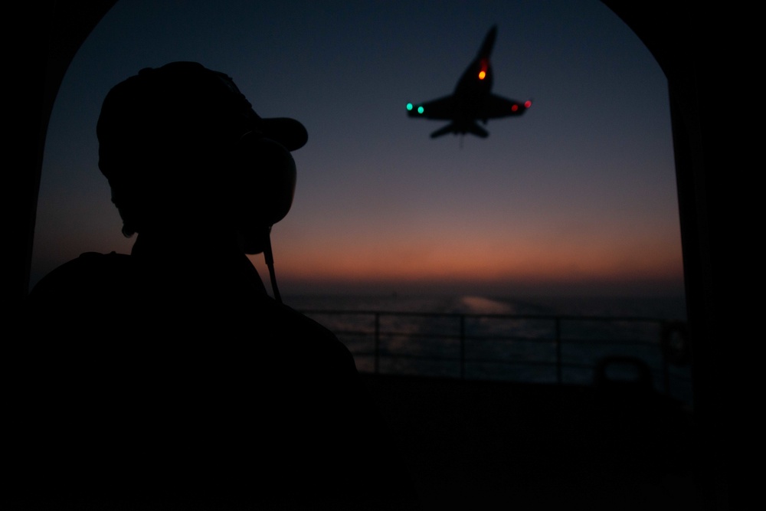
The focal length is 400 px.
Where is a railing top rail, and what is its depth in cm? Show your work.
Location: (484, 315)
Edges: (303, 312), (665, 321)
Size in the image = √((665 - 303)² + (321 - 312)²) = 362 px
True size ≈ 400.0 cm
Distance from the camera = focal length · true size / size in the image = 400 · 400.0 / 362 = 442.0 cm
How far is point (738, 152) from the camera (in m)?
1.188
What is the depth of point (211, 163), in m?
1.015
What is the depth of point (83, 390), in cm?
86.9
